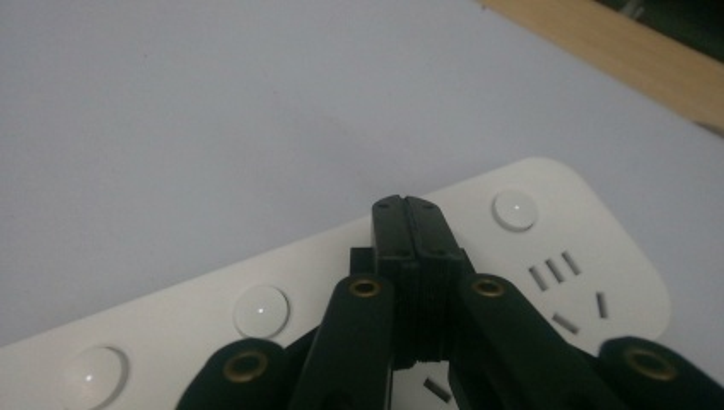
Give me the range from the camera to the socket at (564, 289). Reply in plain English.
That's 4.3 in.

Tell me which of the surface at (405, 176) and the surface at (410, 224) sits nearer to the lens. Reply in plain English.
The surface at (410, 224) is the nearer one.

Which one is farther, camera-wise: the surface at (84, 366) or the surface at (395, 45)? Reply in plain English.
The surface at (395, 45) is the farther one.

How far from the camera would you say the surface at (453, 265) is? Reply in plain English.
The camera is 2.9 in from the surface at (453, 265).

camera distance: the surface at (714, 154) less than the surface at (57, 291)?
No

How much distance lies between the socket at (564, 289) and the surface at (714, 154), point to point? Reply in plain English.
5.5 in

